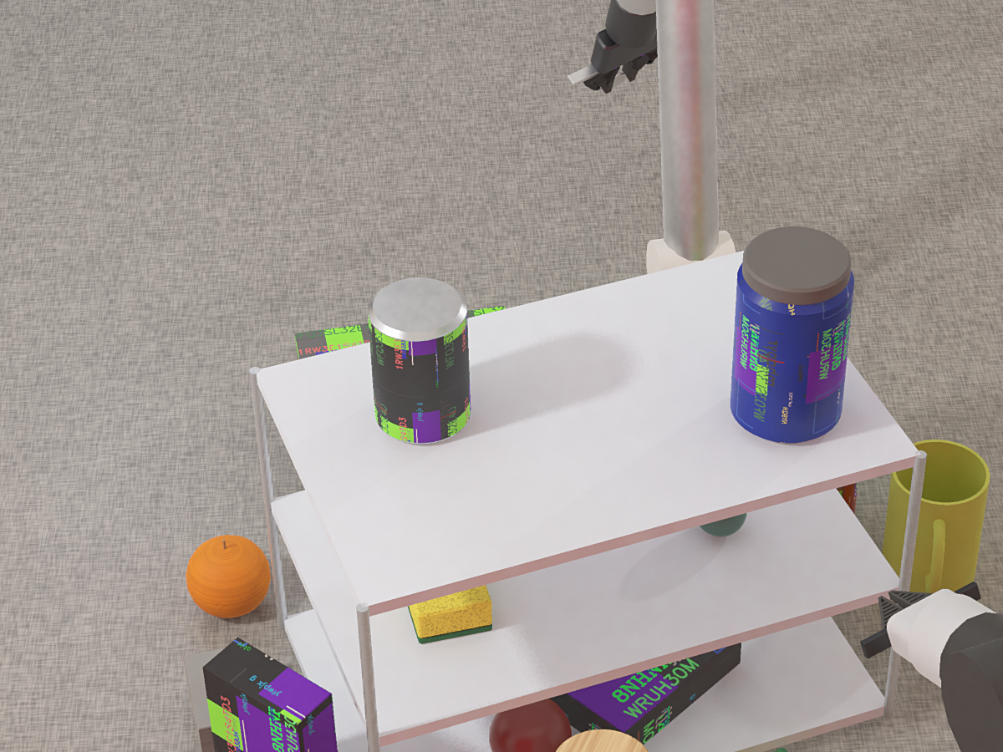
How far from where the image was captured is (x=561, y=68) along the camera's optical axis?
2756mm

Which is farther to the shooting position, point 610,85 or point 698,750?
point 610,85

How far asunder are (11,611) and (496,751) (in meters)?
0.478

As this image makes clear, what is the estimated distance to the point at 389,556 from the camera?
1.737m

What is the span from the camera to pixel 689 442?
1.825 m

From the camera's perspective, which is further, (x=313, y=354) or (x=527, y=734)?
(x=313, y=354)

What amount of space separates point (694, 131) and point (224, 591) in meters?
0.605

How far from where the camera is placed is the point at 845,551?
1.930m

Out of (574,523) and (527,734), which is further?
(527,734)

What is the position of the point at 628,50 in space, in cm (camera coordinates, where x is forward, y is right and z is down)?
(246.9, 13.0, -33.5)

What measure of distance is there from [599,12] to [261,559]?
1.026 m

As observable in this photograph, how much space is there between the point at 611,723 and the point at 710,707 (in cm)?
10.4

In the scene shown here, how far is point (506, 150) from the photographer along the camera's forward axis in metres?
2.632

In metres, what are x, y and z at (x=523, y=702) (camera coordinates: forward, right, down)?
(1.823, 0.017, 0.248)

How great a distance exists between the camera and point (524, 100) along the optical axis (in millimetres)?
2707

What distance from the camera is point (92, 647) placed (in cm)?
207.2

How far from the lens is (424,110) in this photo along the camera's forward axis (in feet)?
8.844

